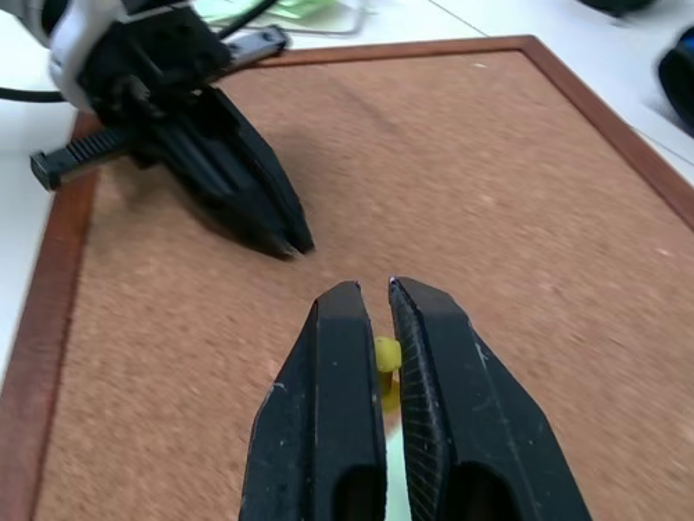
Between the yellow pushpin at <389, 357> and the spot at <469, 431>, the one more in the foreground is the spot at <469, 431>.
With the spot at <104, 329> set to zero depth, the spot at <342, 7> sits at 21.8 centimetres.
The spot at <110, 236> lies at roughly 22.0 centimetres from the camera.
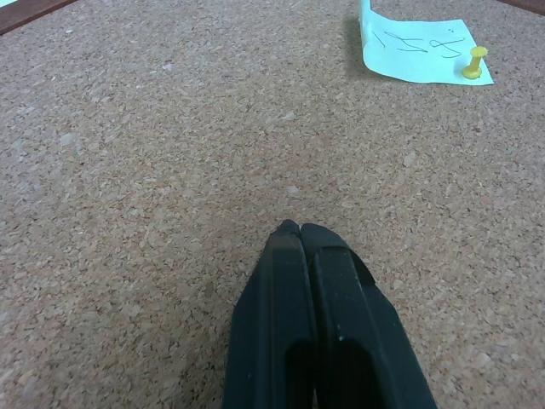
Between the yellow pin at <473, 64> and the spot at <540, 311>, the one more in the foreground is the spot at <540, 311>.
With the spot at <205, 397> set to zero depth, the spot at <65, 207> sits at 2.7 centimetres.
The spot at <490, 252> lies at roughly 10.4 centimetres from the camera.
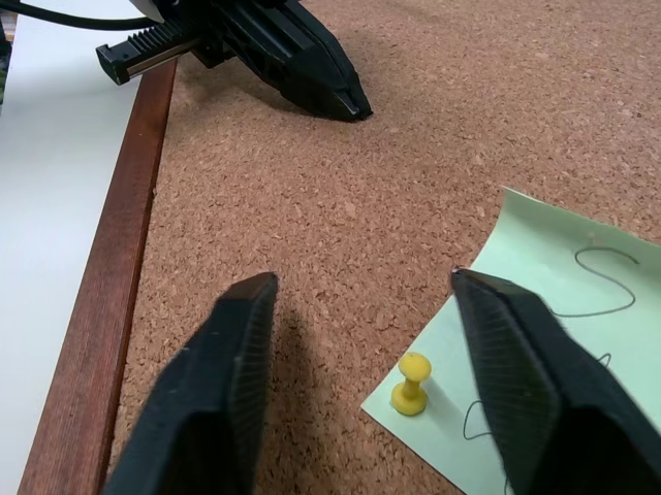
The green note at <589, 335> lies at roughly 9.3 centimetres from the camera.
